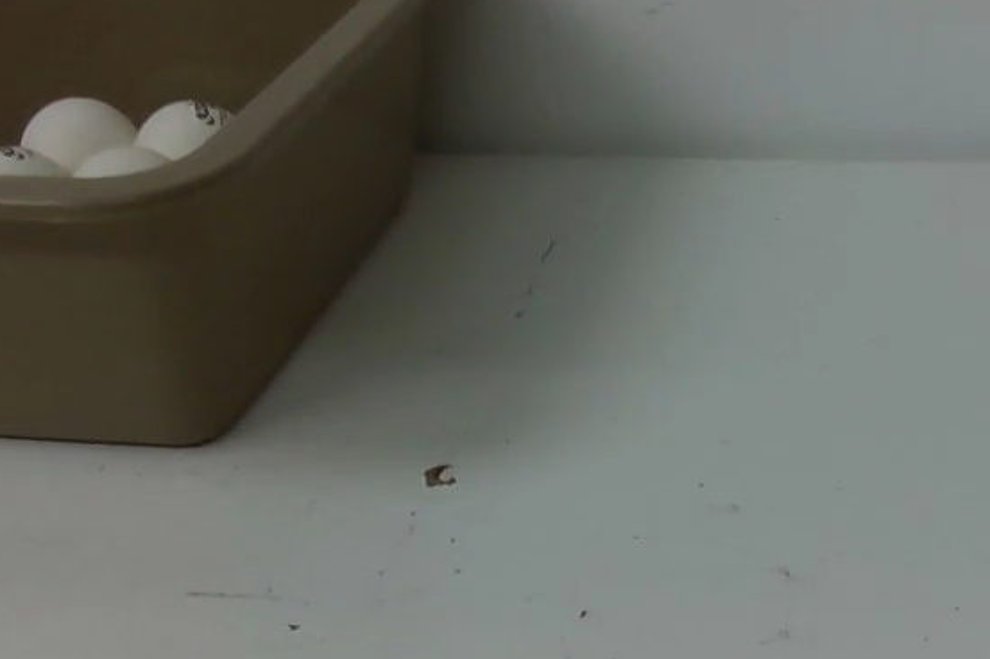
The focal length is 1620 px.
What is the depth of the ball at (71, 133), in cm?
53.4
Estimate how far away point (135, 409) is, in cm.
43.4
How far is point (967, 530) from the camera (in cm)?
40.2
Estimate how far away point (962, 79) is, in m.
0.578
